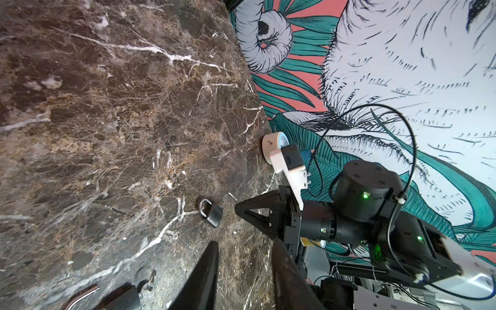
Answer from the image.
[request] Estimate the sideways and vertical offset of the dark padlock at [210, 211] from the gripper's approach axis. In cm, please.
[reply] 5.2 centimeters left; 13.4 centimeters down.
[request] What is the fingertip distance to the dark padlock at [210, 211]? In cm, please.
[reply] Approximately 21.5 centimeters.
